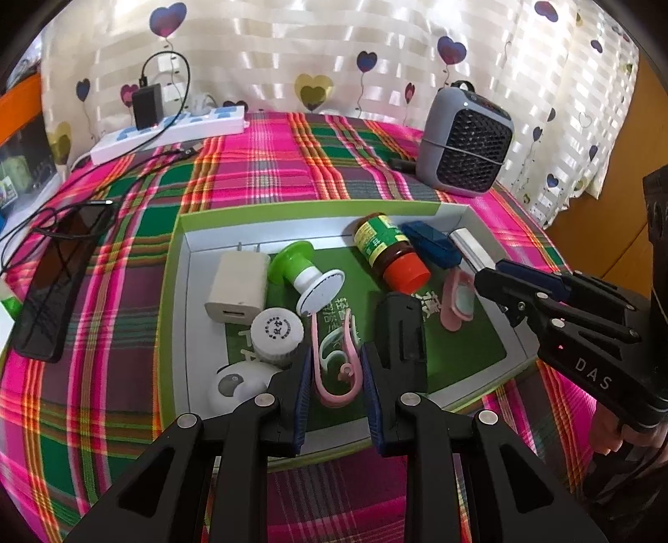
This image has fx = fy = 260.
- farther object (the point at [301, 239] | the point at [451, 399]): point at [301, 239]
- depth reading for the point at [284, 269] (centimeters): 14
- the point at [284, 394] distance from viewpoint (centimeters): 8
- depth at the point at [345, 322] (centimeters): 14
